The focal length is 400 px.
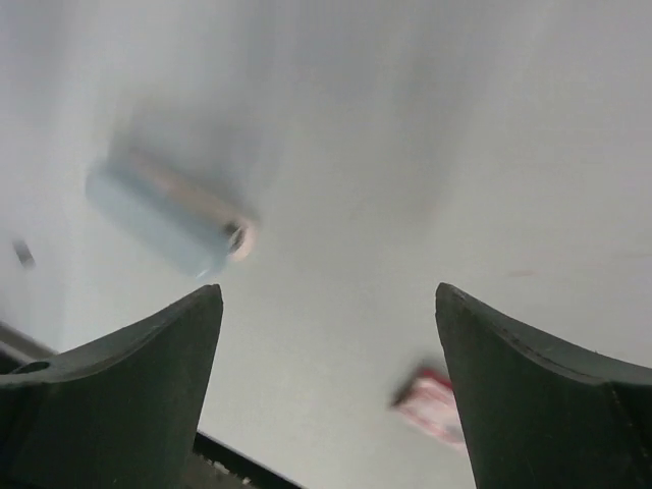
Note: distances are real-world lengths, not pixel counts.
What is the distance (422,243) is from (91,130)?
0.23 metres

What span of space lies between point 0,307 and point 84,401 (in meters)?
0.37

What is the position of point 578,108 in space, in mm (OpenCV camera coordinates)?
(124, -70, 197)

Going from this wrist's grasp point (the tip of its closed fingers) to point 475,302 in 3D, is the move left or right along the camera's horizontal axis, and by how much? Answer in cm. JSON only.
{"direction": "right", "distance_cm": 4.5}

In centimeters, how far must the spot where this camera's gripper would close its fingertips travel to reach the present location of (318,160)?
11.1

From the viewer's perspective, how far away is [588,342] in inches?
9.23

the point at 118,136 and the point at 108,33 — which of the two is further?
the point at 118,136

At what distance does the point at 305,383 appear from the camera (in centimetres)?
29.3

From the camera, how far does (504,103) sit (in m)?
0.20

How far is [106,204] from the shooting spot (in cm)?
22.7

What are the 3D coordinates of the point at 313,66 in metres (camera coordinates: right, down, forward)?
(-0.010, -0.100, 0.220)

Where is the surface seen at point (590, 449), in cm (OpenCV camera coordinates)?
(4.2, 3.2, 6.3)

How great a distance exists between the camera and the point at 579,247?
21.8cm

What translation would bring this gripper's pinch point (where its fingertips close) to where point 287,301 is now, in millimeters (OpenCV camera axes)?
(-28, 20, 124)

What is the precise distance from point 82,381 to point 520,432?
8.5cm

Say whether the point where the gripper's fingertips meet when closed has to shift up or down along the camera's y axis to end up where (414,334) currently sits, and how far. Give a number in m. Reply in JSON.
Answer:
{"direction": "down", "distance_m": 0.040}

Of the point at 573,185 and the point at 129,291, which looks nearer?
the point at 573,185

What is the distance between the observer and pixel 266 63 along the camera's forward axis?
0.739 feet

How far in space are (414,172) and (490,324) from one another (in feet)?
0.46

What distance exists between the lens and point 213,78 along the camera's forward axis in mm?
235

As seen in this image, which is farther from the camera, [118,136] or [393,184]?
[118,136]

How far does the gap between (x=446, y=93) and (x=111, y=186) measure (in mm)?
191

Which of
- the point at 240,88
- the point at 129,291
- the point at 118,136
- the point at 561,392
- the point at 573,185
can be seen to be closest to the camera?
the point at 561,392

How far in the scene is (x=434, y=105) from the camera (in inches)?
8.34

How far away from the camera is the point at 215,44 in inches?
8.98

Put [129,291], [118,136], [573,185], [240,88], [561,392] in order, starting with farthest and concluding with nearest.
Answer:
[129,291]
[118,136]
[240,88]
[573,185]
[561,392]

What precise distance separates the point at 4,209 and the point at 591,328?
0.42 meters
